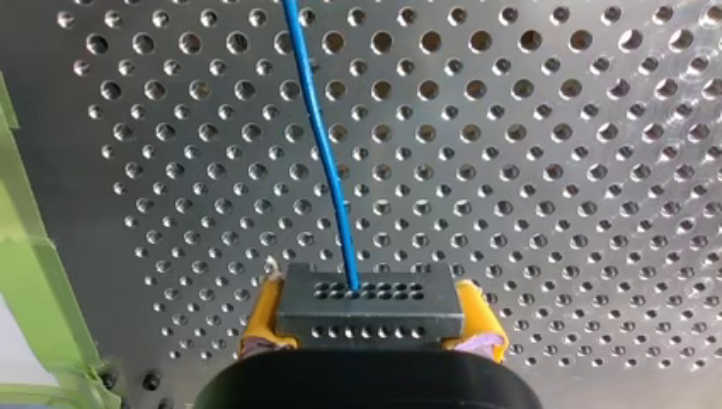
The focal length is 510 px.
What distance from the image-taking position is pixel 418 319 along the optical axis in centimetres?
11.7

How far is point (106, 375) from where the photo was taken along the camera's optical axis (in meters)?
0.34

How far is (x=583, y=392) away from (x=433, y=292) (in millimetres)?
255

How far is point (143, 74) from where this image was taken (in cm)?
22.3

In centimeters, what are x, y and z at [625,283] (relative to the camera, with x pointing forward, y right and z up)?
(27.9, 14.2, -3.5)

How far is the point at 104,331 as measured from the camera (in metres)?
0.32

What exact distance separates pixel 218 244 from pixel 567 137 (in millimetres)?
181

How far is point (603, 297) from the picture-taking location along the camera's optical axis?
0.937 feet

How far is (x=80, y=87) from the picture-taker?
22.8cm

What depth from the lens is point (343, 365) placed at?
0.08 m

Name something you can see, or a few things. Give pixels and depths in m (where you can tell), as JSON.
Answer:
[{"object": "dark connector", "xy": [370, 300], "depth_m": 0.120}, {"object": "blue cable", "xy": [320, 145]}]

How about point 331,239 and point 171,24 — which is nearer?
point 171,24

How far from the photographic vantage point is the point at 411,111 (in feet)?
0.75

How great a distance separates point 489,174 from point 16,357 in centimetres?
32.4

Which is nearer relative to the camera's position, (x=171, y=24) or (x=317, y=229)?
(x=171, y=24)

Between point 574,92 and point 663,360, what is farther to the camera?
point 663,360

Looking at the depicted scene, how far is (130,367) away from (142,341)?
0.03 m

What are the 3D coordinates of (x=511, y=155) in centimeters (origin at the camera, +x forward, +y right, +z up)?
(23.7, 6.9, 2.9)
